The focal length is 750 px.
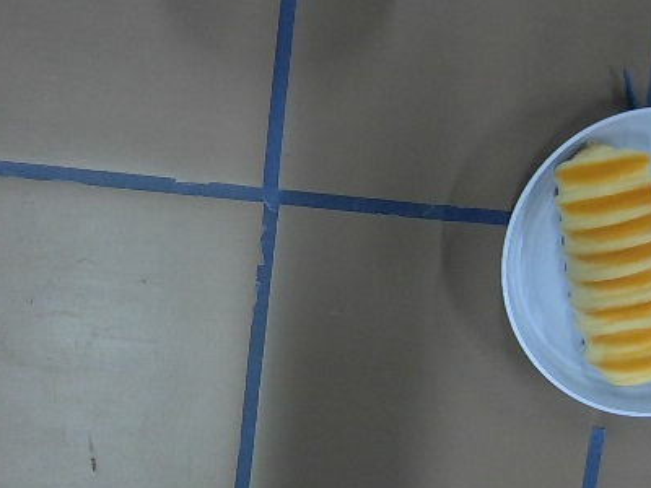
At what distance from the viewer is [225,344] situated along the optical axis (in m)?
0.50

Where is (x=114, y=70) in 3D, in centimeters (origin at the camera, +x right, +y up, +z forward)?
(-13.5, 11.1, 47.9)

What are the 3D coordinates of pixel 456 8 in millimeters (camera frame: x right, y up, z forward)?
(84, 151, 496)

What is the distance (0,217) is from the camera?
0.48 meters

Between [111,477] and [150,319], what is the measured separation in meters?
0.11

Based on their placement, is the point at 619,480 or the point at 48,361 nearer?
the point at 48,361

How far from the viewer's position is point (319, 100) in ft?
1.62

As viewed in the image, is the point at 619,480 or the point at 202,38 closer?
the point at 202,38

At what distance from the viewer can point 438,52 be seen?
1.632ft

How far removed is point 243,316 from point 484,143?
19.6 centimetres

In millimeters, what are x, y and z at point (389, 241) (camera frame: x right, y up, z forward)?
(43, 2, 508)

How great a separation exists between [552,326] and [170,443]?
0.888ft

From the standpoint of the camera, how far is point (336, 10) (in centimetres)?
48.9

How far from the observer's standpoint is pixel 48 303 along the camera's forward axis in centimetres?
49.0

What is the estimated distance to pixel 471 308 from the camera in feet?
1.70

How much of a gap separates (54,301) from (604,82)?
39.0cm

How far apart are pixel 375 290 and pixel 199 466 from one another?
0.560ft

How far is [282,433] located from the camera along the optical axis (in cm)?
51.4

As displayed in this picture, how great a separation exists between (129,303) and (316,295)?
125 mm

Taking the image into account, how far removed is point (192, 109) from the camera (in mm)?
487
